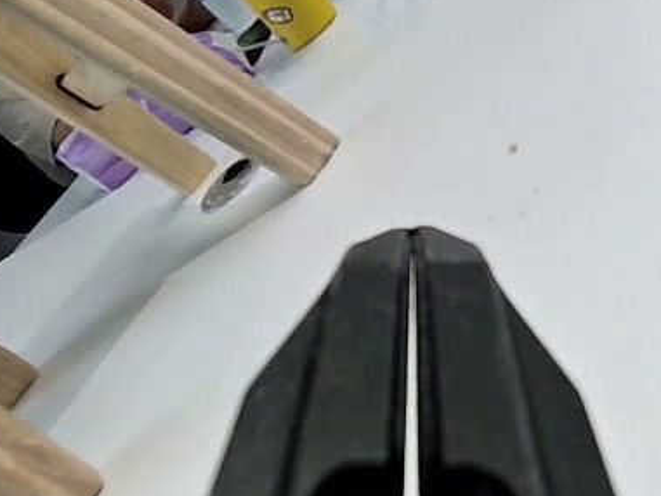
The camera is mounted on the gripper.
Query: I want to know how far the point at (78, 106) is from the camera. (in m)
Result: around 0.388 metres
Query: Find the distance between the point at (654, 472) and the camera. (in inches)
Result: around 4.0 inches
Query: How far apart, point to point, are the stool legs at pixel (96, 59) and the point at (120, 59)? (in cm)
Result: around 1.1 centimetres
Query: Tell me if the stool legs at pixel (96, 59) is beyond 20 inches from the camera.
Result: no
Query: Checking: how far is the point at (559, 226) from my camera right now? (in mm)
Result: around 160 millimetres
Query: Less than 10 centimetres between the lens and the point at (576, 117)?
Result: no
